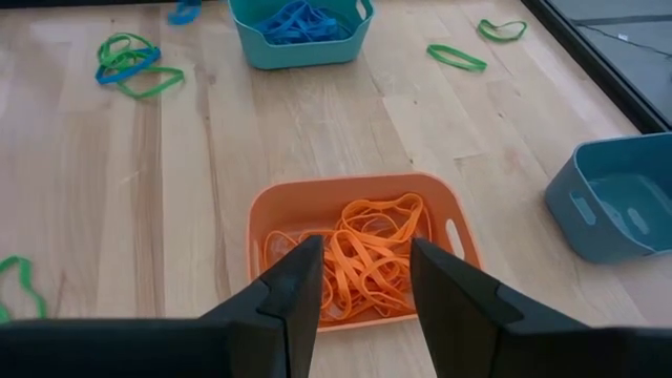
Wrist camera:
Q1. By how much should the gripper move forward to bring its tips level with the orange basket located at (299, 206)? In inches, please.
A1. Around 5.8 in forward.

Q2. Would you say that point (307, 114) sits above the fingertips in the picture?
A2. Yes.

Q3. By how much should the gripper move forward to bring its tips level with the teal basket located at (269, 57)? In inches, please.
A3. Around 11.8 in forward.

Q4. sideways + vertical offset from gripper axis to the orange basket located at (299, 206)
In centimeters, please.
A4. Shift 4.0 cm to the left and 4.8 cm down.

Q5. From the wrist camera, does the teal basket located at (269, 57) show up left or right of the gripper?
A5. Left, I think.

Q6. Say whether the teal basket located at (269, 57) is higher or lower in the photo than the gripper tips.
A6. In the photo, the teal basket located at (269, 57) appears higher than the gripper tips.

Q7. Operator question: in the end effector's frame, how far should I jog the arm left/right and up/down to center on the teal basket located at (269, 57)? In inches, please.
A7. The alignment correction needed for the teal basket located at (269, 57) in the gripper frame is 3.4 in to the left and 2.5 in up.

